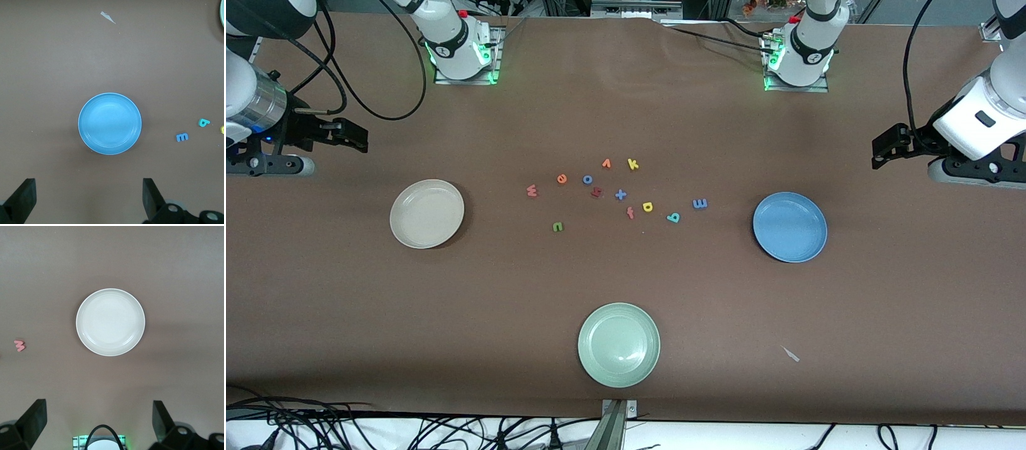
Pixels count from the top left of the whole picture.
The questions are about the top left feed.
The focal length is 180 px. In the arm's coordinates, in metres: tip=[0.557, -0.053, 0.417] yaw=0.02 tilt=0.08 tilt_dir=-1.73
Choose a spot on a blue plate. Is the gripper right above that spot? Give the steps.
Blue plate: at (109, 123)
Where the gripper would land: (100, 111)
Gap right in the image ≈ 0.031 m
Gap up in the image ≈ -0.042 m
Image right, in the arm's axes = (cos(yaw), sin(yaw)) = (cos(0.02), sin(0.02)) = (1.000, 0.020)
Image up, in the arm's axes = (-sin(yaw), cos(yaw)) = (-0.020, 1.000)
Move = gap right · image right + gap up · image up = 0.031 · (1.000, 0.020) + (-0.042) · (-0.020, 1.000) = (0.032, -0.041) m
Goal = tip + move = (0.557, -0.053) + (0.032, -0.041) = (0.589, -0.094) m
Distance to move = √(0.032² + (-0.041)²) = 0.052 m
Lined up (within 0.02 m)? 0.052 ≥ 0.02, so no
